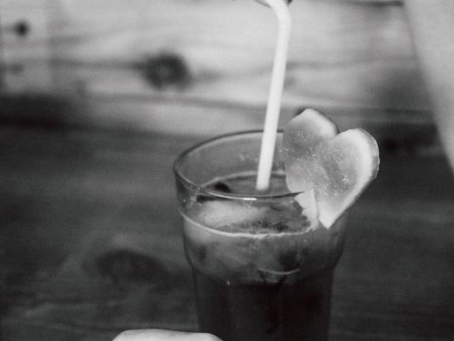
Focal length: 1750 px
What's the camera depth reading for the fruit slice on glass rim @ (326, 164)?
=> Roughly 32.5 in.
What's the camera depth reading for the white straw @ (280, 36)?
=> Roughly 32.2 in.
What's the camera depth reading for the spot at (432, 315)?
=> Roughly 37.8 in.
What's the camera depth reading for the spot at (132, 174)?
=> Roughly 46.2 in.
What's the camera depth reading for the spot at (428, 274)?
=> Roughly 39.7 in.
